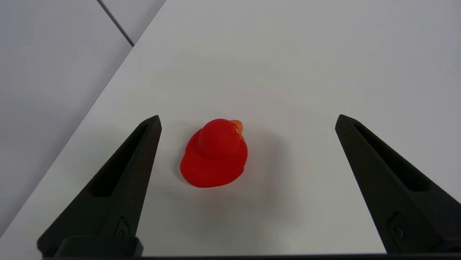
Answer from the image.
> The small red duck: how wide?
A: 12 centimeters B: 4 centimeters C: 7 centimeters D: 20 centimeters
B: 4 centimeters
